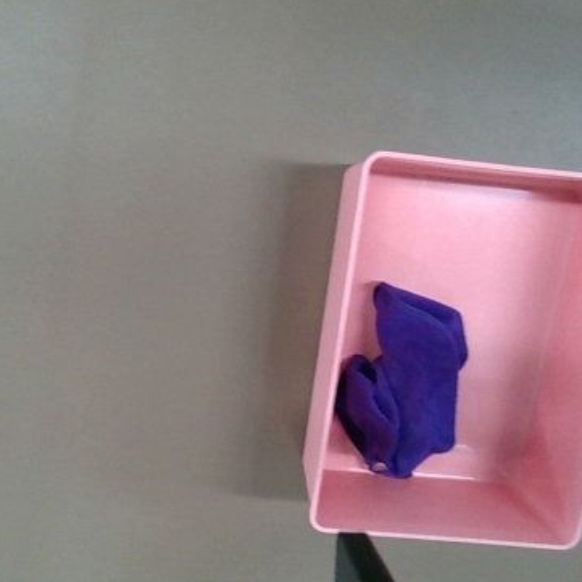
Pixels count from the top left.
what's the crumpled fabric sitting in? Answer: It's sitting inside a pink rectangular bin.
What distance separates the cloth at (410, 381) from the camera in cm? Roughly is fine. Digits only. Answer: 56
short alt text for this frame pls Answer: Purple cloth in a pink bin
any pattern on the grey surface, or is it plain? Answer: Plain, no pattern
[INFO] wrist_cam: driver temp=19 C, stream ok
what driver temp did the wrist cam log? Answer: The wrist cam logged a driver temp of 19 C.
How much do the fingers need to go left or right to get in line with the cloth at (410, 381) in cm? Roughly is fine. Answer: right: 20
